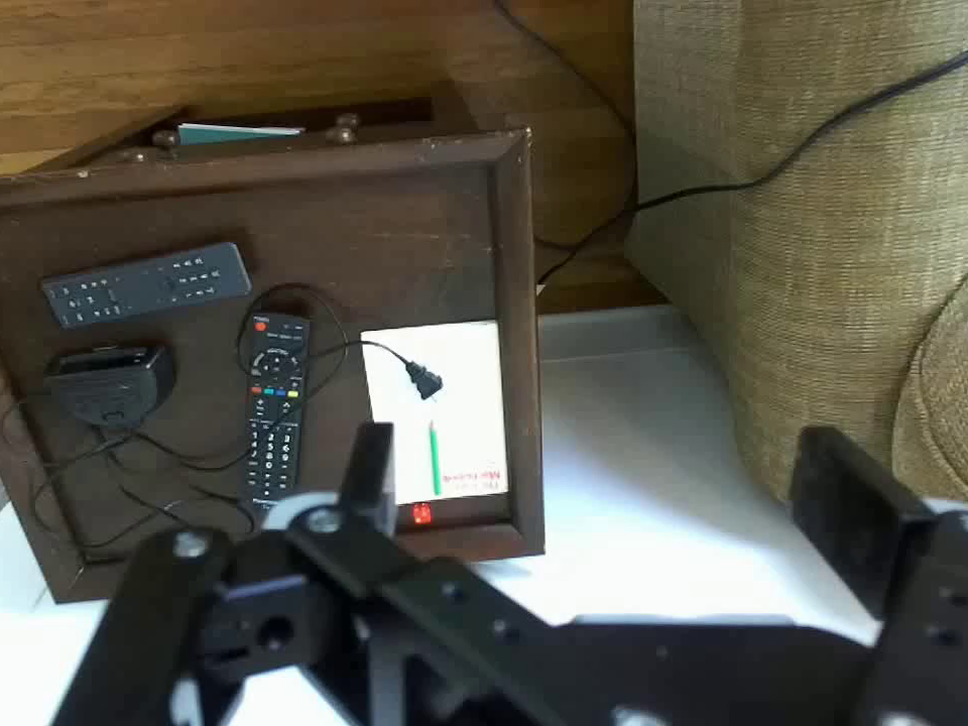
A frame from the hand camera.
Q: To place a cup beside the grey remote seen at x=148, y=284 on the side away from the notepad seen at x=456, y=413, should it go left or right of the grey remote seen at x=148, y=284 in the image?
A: Left
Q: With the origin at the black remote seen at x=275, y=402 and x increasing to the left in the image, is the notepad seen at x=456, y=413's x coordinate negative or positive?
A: Negative
